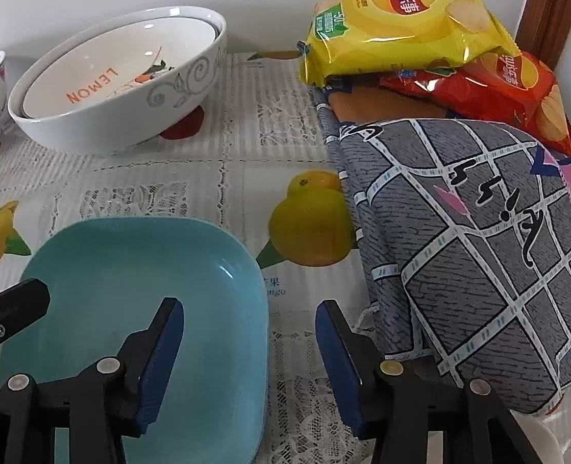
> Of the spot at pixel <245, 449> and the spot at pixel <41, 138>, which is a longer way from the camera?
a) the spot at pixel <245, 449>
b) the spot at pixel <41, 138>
b) the spot at pixel <41, 138>
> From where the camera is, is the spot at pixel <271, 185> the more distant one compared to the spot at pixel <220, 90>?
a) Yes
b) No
b) No
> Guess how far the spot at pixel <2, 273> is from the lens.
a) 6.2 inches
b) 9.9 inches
a) 6.2 inches
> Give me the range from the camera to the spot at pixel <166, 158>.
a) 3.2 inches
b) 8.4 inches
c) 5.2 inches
b) 8.4 inches
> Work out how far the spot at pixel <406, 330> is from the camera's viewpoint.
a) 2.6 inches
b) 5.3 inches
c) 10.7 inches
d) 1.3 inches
b) 5.3 inches
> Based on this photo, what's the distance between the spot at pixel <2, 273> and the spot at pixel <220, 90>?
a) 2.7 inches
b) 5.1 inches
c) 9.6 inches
c) 9.6 inches
